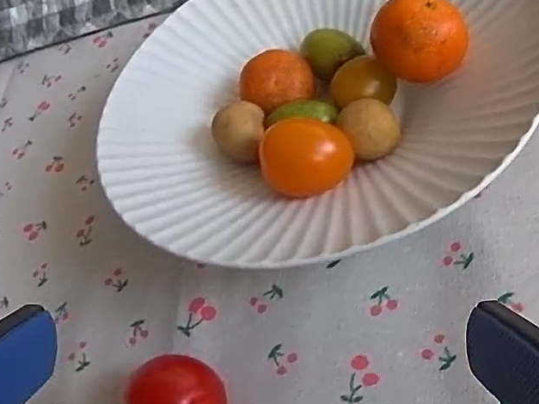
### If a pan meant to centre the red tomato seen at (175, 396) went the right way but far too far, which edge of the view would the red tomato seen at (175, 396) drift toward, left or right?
right

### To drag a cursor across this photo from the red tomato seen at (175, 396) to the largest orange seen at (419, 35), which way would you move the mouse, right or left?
right

